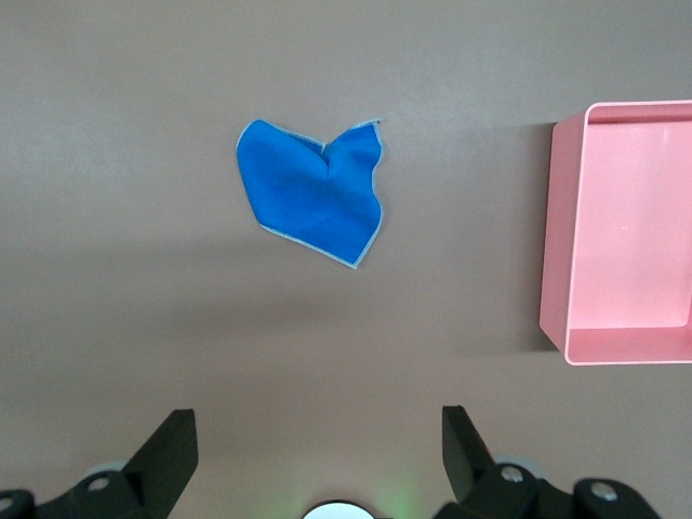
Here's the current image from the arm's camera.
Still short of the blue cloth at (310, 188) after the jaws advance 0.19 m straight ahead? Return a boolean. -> true
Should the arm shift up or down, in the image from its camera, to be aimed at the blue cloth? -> up
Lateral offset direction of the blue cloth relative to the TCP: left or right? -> left
